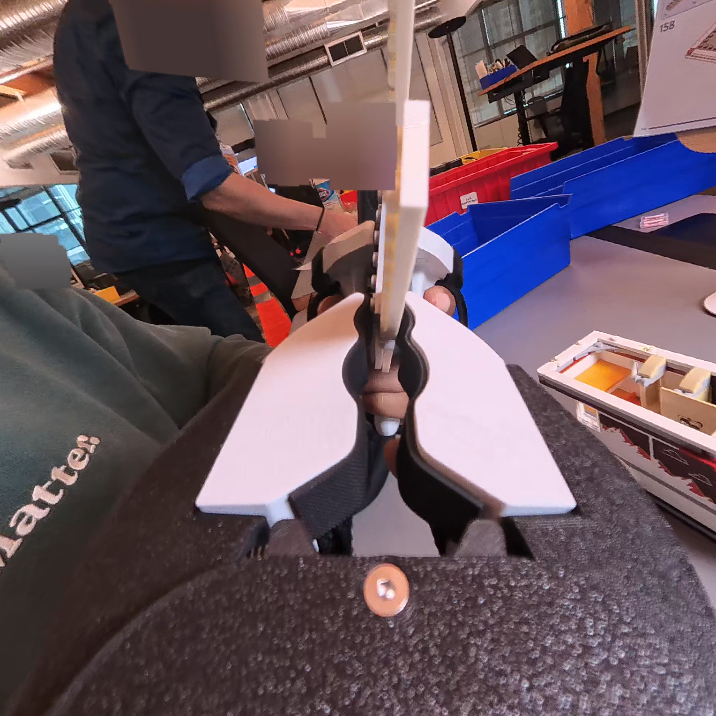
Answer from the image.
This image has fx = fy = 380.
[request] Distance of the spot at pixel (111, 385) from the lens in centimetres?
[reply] approximately 30.3 cm
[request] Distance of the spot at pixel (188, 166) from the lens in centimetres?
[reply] approximately 80.6 cm
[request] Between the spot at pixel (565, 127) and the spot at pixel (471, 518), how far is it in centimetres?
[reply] approximately 403.3 cm
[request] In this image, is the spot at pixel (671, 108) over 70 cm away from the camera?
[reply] no
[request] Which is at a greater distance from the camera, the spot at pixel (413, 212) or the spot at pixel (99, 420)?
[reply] the spot at pixel (99, 420)
